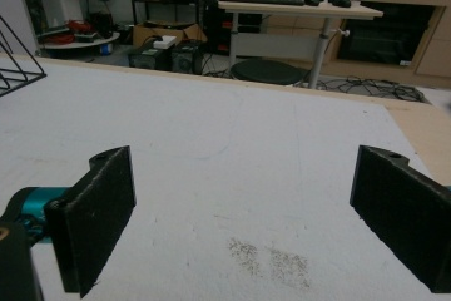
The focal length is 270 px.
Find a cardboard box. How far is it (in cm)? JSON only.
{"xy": [189, 31], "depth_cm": 251.1}
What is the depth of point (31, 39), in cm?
204.0
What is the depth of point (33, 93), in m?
0.37
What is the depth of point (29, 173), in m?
0.23
